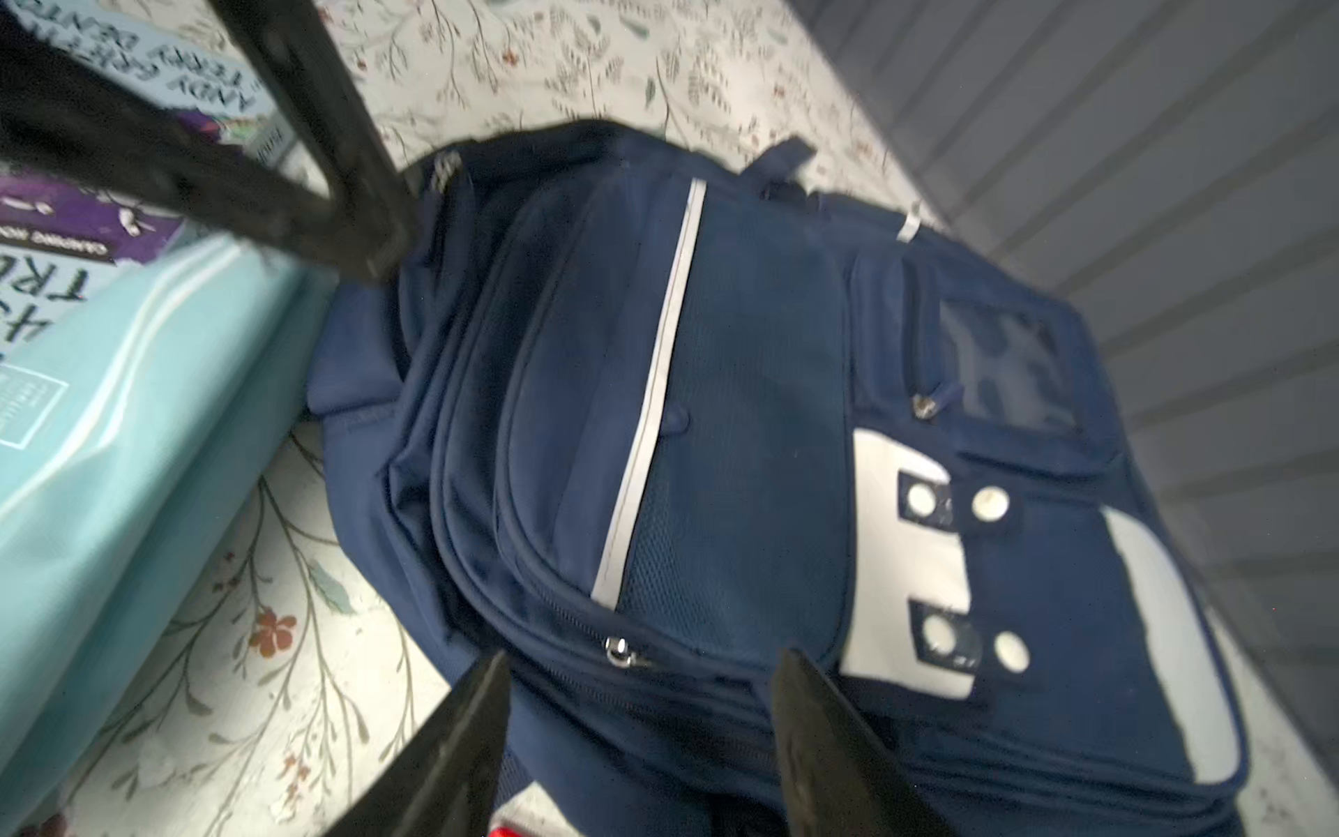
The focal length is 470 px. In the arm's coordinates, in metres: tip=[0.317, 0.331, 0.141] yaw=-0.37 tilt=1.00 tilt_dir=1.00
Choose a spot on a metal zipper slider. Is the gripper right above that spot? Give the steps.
Metal zipper slider: pixel (625, 658)
Spot straight below the gripper: (570, 678)
Error right in the picture ≈ 0.016 m
Error up in the picture ≈ 0.005 m
Picture right, in the arm's axes = (cos(yaw), sin(yaw)) = (cos(-0.37), sin(-0.37)) = (0.932, -0.362)
Picture up, in the arm's axes = (-sin(yaw), cos(yaw)) = (0.362, 0.932)
Move = error right × picture right + error up × picture up = 0.016 × (0.932, -0.362) + 0.005 × (0.362, 0.932) = (0.017, -0.001) m
Goal = tip + move = (0.317, 0.331) + (0.017, -0.001) = (0.334, 0.330) m
Distance to move = √(0.017² + (-0.001)²) = 0.017 m
Lined up (within 0.02 m)? 0.017 < 0.02, so yes
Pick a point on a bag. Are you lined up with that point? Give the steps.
Bag: pixel (708, 428)
Spot straight below the gripper: (570, 678)
Error right in the picture ≈ 0.053 m
Error up in the picture ≈ 0.091 m
Picture right, in the arm's axes = (cos(yaw), sin(yaw)) = (cos(-0.37), sin(-0.37)) = (0.932, -0.362)
Picture up, in the arm's axes = (-sin(yaw), cos(yaw)) = (0.362, 0.932)
Move = error right × picture right + error up × picture up = 0.053 × (0.932, -0.362) + 0.091 × (0.362, 0.932) = (0.082, 0.066) m
Goal = tip + move = (0.317, 0.331) + (0.082, 0.066) = (0.399, 0.397) m
Distance to move = √(0.082² + 0.066²) = 0.105 m
Lined up (within 0.02 m)? 0.105 ≥ 0.02, so no
